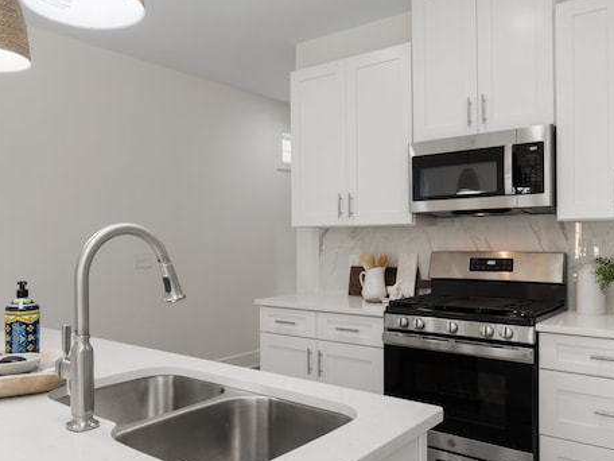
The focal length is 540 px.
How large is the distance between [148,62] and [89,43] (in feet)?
1.77

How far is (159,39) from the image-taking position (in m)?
3.89

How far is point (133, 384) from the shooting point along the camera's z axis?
159 cm

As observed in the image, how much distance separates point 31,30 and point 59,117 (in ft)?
1.92

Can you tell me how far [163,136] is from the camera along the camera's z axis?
14.8 feet

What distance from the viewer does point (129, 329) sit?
4179 mm

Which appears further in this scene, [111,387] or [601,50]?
[601,50]

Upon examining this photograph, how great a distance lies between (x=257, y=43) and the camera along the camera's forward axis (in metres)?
3.98

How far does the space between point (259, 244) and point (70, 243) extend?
1999mm

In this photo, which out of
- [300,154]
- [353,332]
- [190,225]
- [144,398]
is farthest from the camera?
[190,225]

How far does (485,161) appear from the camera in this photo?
107 inches

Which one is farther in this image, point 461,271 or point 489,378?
point 461,271

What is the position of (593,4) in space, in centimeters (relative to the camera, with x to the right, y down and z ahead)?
(130, -102, 249)

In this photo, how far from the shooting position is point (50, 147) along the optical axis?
3.72 m

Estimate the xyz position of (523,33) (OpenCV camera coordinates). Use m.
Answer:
(1.06, -0.96, 2.67)

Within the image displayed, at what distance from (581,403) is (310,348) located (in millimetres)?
1422

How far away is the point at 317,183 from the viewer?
11.5 ft

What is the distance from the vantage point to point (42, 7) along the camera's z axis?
1.21 m

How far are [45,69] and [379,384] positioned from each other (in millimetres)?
3022

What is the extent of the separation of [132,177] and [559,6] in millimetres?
3140

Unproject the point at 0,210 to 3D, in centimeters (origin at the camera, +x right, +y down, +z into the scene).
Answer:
(-198, -13, 343)

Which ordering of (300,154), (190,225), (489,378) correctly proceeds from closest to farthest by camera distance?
1. (489,378)
2. (300,154)
3. (190,225)

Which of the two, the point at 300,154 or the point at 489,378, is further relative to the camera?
the point at 300,154
